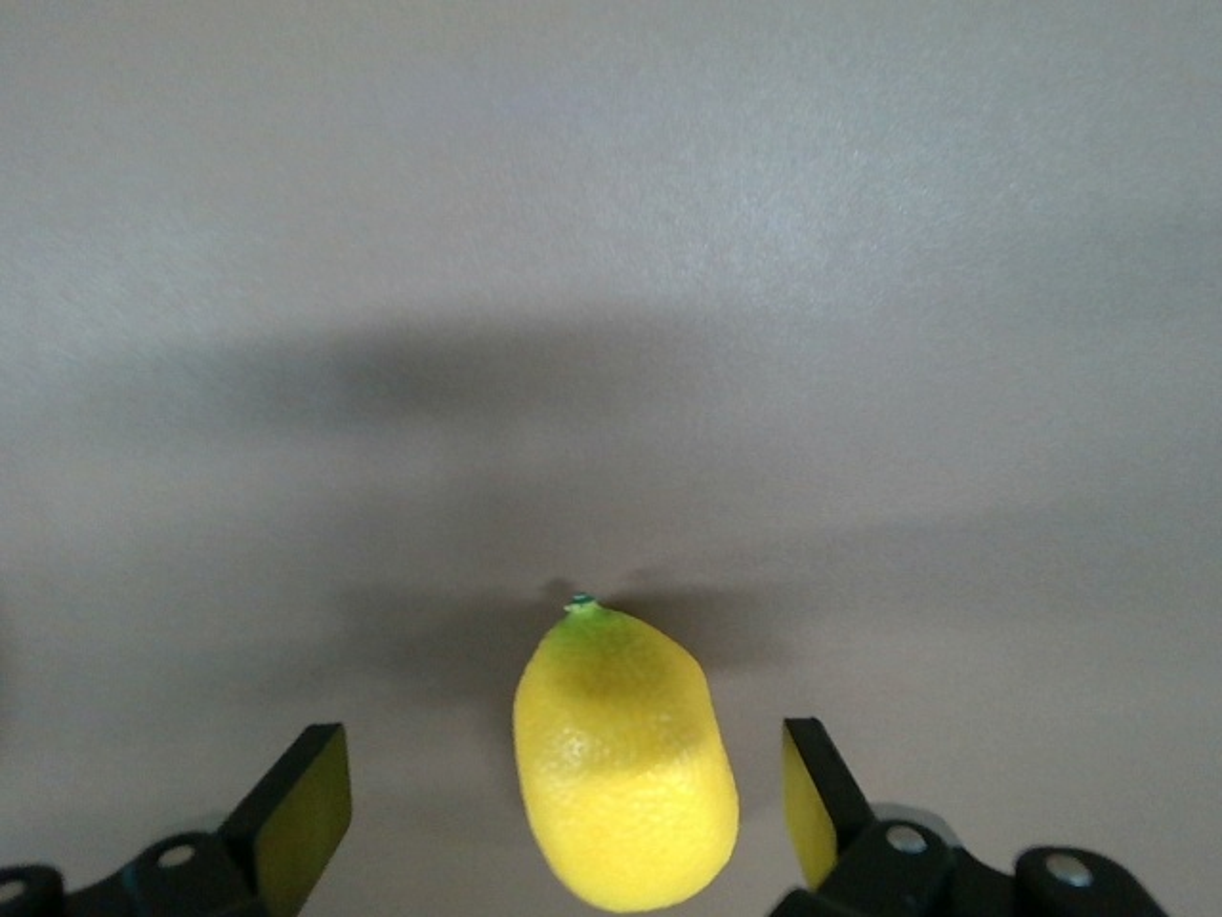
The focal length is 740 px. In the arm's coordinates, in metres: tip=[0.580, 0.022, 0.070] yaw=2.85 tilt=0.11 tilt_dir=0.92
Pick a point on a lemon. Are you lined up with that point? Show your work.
Lemon: pixel (631, 797)
Going straight down, the gripper lands at: (579, 651)
Offset right in the image ≈ 0.014 m
Offset up in the image ≈ -0.028 m
Image right, in the arm's axes = (cos(yaw), sin(yaw)) = (cos(2.85), sin(2.85)) = (-0.958, 0.287)
Image up, in the arm's axes = (-sin(yaw), cos(yaw)) = (-0.287, -0.958)
Move = offset right × image right + offset up × image up = 0.014 × (-0.958, 0.287) + (-0.028) × (-0.287, -0.958) = (-0.005, 0.031) m
Goal = tip + move = (0.580, 0.022) + (-0.005, 0.031) = (0.575, 0.053) m
Distance to move = √((-0.005)² + 0.031²) = 0.031 m
Lined up (within 0.02 m)? 0.031 ≥ 0.02, so no
